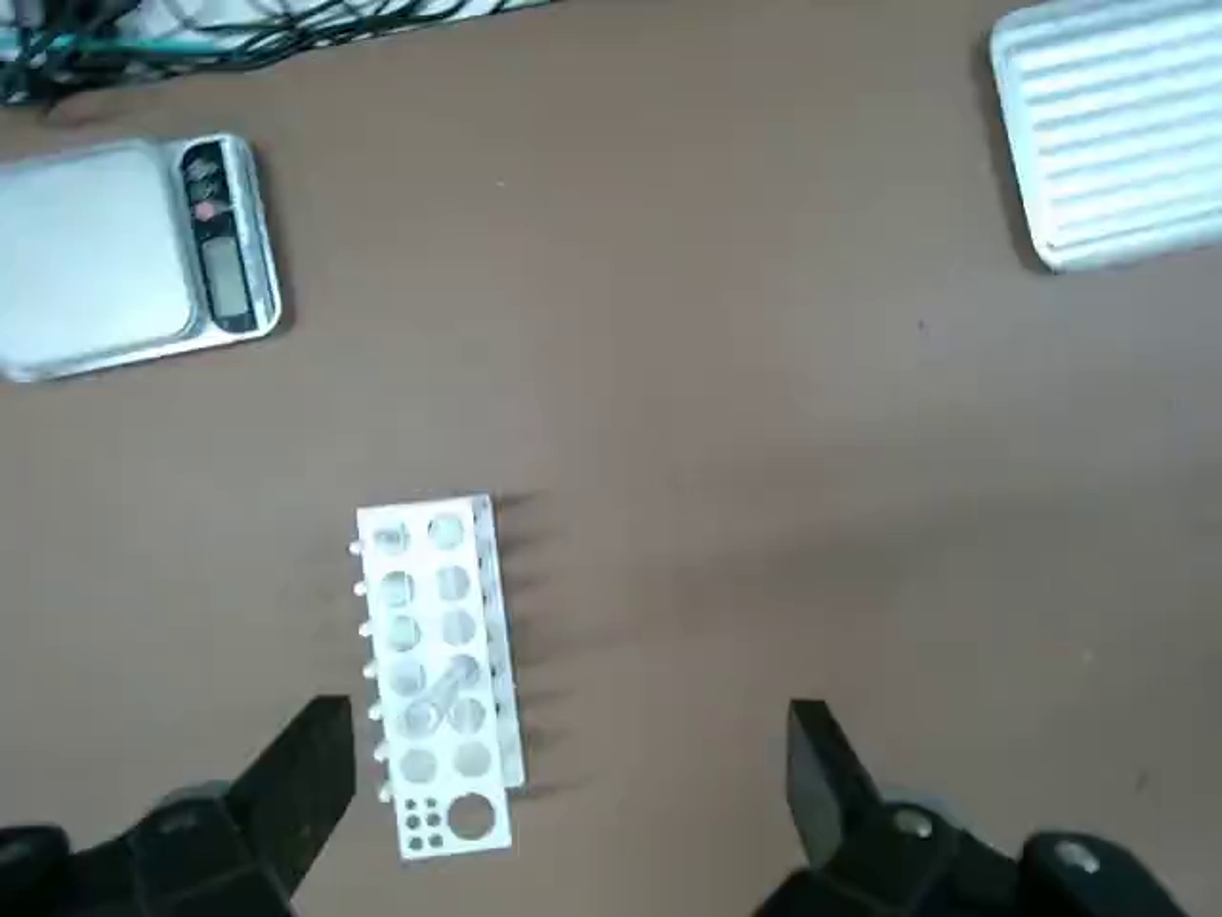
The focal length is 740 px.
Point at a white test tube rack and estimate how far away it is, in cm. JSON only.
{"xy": [436, 669], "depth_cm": 46.5}
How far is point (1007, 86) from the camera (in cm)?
56.0
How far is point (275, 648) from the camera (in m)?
0.554
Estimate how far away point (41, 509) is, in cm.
54.7
